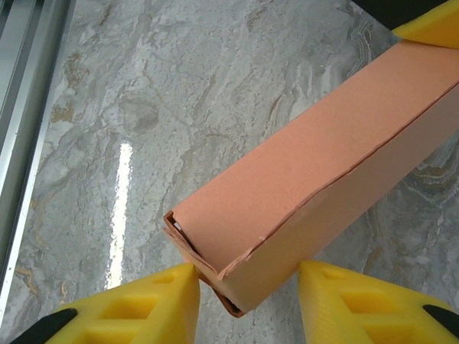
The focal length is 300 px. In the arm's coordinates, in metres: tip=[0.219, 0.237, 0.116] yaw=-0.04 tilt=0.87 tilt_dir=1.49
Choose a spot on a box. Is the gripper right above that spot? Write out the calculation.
Box: pixel (321, 163)
Spot straight below the gripper: (249, 276)
Offset right in the image ≈ 0.024 m
Offset up in the image ≈ 0.034 m
Image right, in the arm's axes = (cos(yaw), sin(yaw)) = (cos(-0.04), sin(-0.04)) = (0.999, -0.040)
Image up, in the arm's axes = (-sin(yaw), cos(yaw)) = (0.040, 0.999)
Move = offset right * image right + offset up * image up = 0.024 * (0.999, -0.040) + 0.034 * (0.040, 0.999) = (0.025, 0.033) m
Target = tip + move = (0.219, 0.237) + (0.025, 0.033) = (0.244, 0.270) m
Distance to move = sqrt(0.025^2 + 0.033^2) = 0.041 m
Lined up (within 0.02 m)? 0.041 >= 0.02, so no
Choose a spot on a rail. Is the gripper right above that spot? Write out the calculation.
Rail: pixel (23, 94)
Spot straight below the gripper: (249, 276)
Offset right in the image ≈ -0.178 m
Offset up in the image ≈ 0.148 m
Image right, in the arm's axes = (cos(yaw), sin(yaw)) = (cos(-0.04), sin(-0.04)) = (0.999, -0.040)
Image up, in the arm's axes = (-sin(yaw), cos(yaw)) = (0.040, 0.999)
Move = offset right * image right + offset up * image up = -0.178 * (0.999, -0.040) + 0.148 * (0.040, 0.999) = (-0.172, 0.155) m
Target = tip + move = (0.219, 0.237) + (-0.172, 0.155) = (0.047, 0.392) m
Distance to move = sqrt((-0.172)^2 + 0.155^2) = 0.232 m
Lined up (within 0.02 m)? 0.232 >= 0.02, so no
